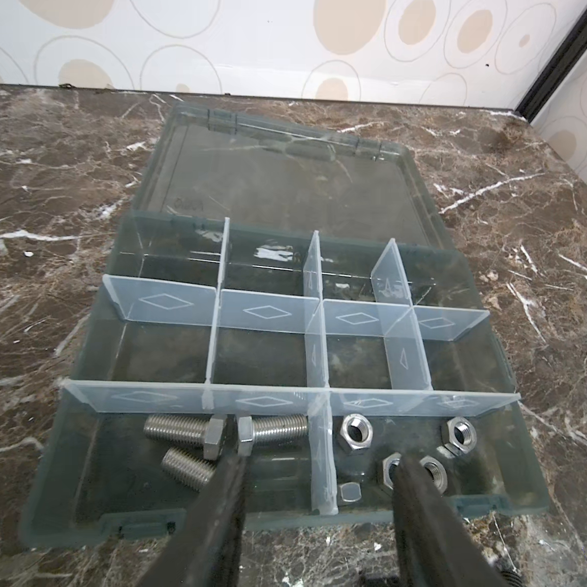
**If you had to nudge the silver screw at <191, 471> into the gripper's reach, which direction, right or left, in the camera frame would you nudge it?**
right

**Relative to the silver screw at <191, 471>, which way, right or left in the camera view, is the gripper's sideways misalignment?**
right

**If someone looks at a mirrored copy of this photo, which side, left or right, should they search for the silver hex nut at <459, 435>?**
left

